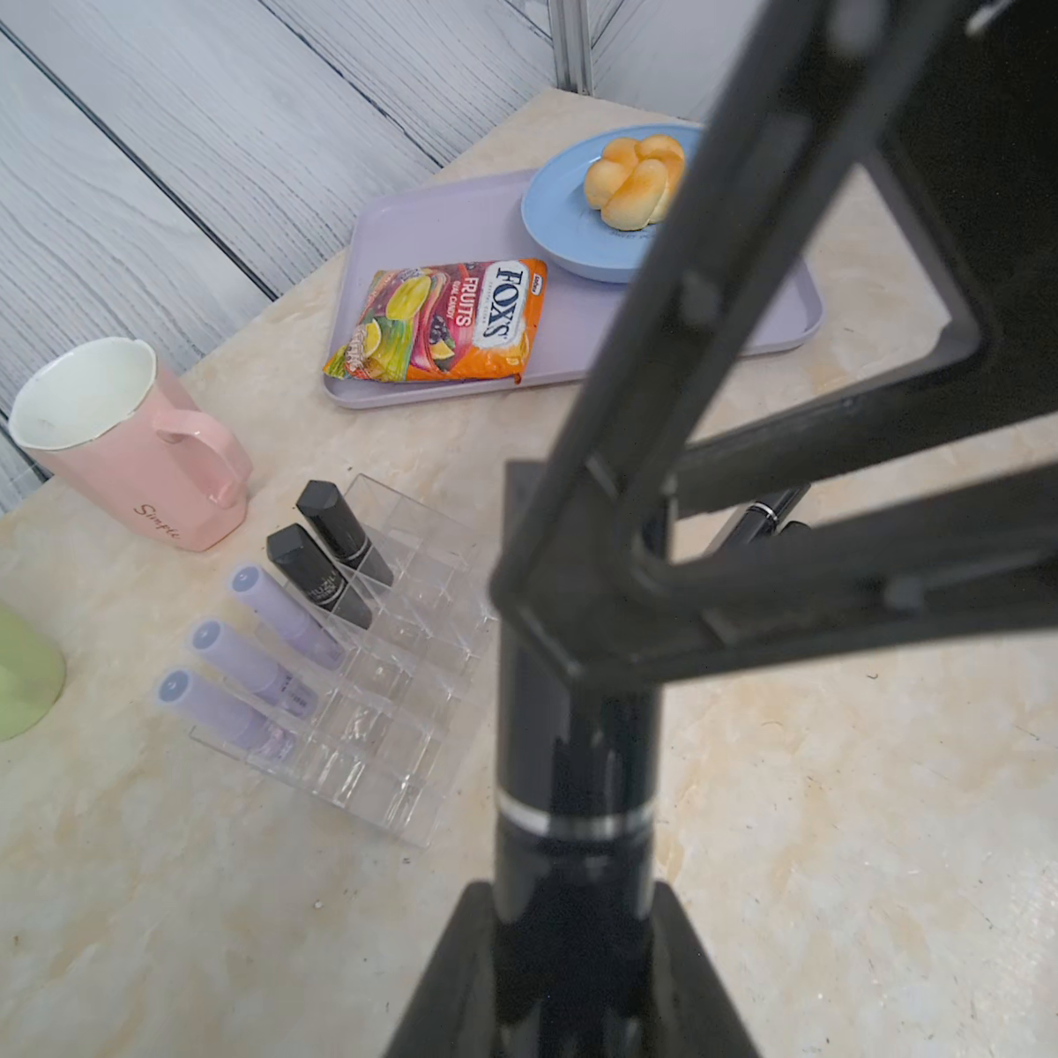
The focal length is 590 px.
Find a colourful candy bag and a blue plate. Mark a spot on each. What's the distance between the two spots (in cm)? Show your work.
Colourful candy bag: pixel (450, 321), depth ≈ 42.4 cm
Blue plate: pixel (602, 251), depth ≈ 46.3 cm
Difference across the image ≈ 13.1 cm
Depth difference = 46.3 - 42.4 = 3.9 cm
Distance = sqrt(difference across the image^2 + depth difference^2) = sqrt(13.1^2 + 3.9^2) = 13.7 cm
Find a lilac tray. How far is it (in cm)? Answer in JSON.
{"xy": [450, 222], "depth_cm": 52.8}
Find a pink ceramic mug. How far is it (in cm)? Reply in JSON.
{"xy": [114, 431], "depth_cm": 30.2}
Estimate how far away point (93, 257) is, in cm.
44.9
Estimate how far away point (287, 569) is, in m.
0.269
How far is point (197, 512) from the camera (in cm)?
36.7
